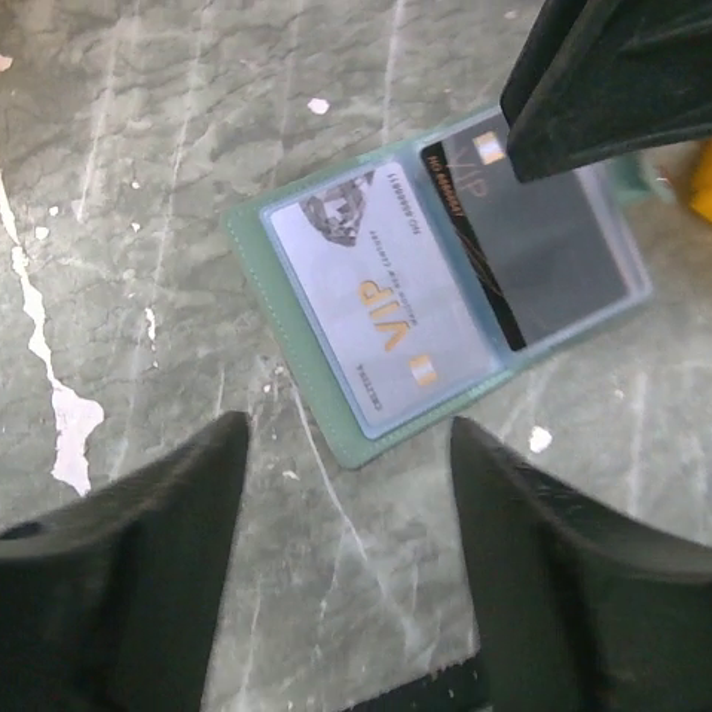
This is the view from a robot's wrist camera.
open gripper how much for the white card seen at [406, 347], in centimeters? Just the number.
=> 5.7
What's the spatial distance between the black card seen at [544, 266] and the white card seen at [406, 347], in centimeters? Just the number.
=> 6.2
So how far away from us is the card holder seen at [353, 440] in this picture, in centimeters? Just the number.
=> 21.6
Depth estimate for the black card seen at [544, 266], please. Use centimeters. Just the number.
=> 22.3
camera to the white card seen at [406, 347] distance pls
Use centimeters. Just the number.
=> 21.9
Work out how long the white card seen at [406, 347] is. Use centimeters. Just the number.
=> 9.0
